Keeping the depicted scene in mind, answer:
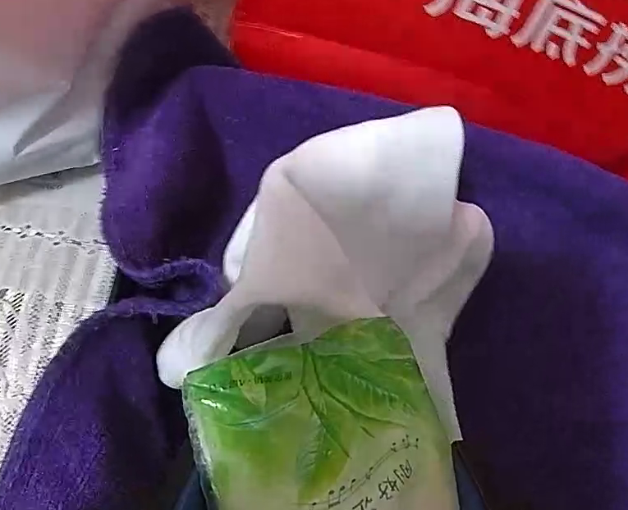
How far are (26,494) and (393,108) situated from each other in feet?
0.578

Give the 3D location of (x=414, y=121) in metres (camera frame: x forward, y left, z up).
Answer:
(0.128, -0.026, 0.036)

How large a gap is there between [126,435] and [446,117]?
4.59 inches

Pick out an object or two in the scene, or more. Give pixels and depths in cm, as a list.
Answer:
- green tissue pack (328, 491): 9.8 cm
- white tissue (369, 212): 12.5 cm
- purple towel (583, 327): 19.6 cm

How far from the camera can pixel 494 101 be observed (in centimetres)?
18.9

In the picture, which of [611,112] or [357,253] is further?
[611,112]

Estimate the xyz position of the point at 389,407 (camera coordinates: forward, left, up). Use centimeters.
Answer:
(10.8, -1.7, -3.4)

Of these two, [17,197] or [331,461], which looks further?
[17,197]

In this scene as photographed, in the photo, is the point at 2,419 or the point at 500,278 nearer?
the point at 2,419

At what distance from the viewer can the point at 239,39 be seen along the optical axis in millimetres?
184

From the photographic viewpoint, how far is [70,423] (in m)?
0.104

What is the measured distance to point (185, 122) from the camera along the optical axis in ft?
0.544

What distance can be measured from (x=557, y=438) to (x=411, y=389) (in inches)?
3.87

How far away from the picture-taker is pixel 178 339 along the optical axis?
0.117 meters

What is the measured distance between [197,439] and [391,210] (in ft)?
0.241

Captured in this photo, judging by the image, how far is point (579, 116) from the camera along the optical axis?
0.187 metres

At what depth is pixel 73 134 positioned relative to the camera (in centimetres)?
16.4

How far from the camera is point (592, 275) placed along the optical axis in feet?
0.689
